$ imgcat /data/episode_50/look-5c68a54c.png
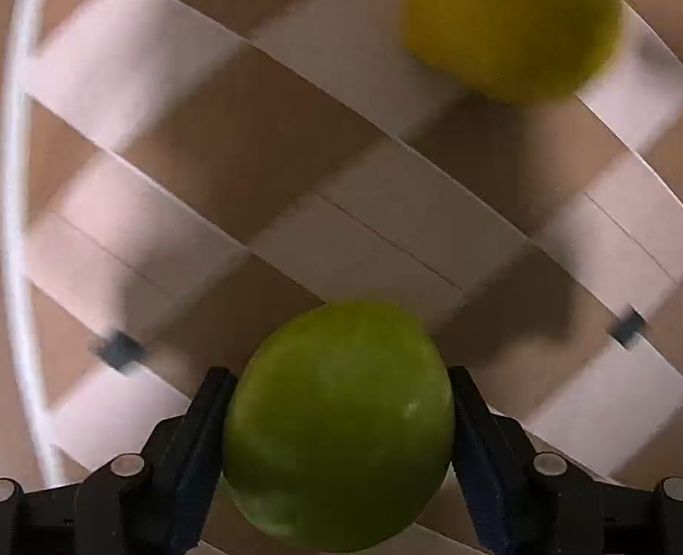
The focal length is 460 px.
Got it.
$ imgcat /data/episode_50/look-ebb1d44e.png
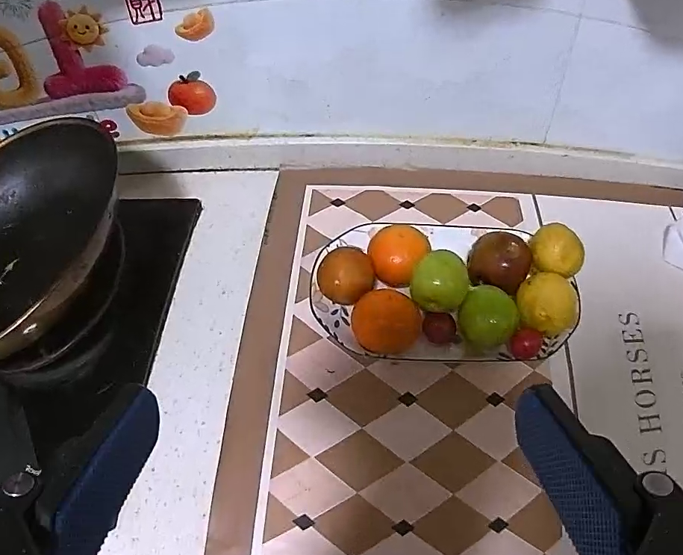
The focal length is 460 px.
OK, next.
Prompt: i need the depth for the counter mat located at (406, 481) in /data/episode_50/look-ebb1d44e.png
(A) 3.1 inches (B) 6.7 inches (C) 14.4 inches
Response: (C)

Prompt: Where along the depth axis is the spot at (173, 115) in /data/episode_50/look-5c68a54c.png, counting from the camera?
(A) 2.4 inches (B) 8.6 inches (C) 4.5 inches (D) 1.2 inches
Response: (C)

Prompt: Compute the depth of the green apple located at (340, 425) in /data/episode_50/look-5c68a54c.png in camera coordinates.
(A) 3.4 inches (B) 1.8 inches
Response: (A)

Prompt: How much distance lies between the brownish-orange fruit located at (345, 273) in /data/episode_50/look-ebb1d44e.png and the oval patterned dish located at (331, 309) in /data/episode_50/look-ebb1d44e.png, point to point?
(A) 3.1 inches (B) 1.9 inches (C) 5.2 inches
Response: (B)

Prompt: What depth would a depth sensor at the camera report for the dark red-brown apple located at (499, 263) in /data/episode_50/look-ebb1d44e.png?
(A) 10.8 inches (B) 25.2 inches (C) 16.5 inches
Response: (C)

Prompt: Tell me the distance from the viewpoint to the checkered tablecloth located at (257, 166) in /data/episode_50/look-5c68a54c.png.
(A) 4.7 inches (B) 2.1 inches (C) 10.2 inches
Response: (A)

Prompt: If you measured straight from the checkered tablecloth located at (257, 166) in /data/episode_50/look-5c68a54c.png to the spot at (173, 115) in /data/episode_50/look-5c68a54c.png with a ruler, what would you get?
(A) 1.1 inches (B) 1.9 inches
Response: (A)

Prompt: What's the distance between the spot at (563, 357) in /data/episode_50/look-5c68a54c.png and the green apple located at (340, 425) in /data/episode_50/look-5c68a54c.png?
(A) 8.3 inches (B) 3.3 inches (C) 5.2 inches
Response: (B)

